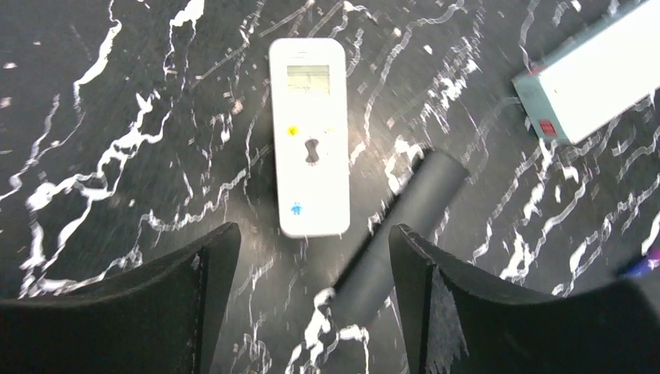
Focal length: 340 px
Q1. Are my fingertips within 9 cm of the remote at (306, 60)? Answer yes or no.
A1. No.

